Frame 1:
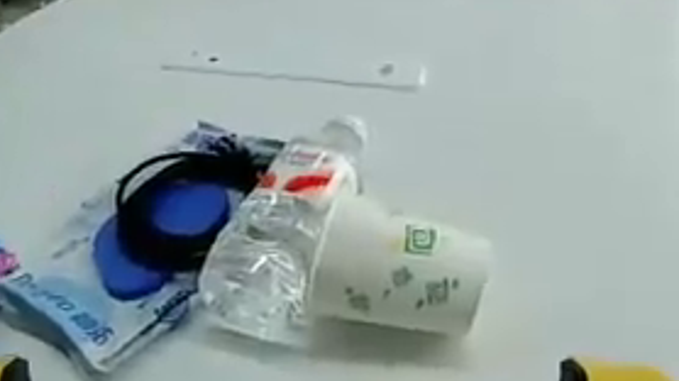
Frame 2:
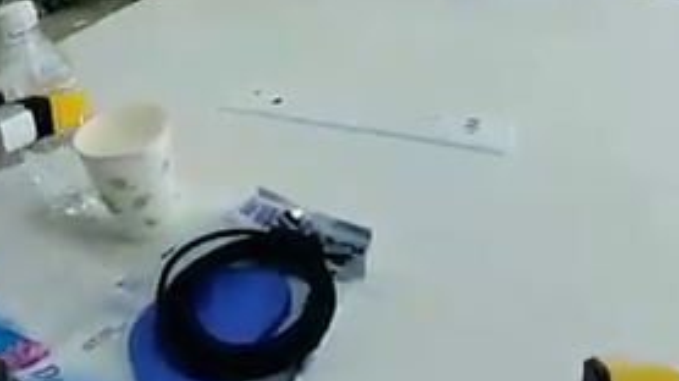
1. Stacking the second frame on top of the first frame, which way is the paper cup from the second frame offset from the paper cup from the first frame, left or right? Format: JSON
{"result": "left"}
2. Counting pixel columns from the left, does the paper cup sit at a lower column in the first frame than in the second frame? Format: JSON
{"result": "no"}
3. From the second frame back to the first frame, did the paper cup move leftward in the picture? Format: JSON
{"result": "no"}
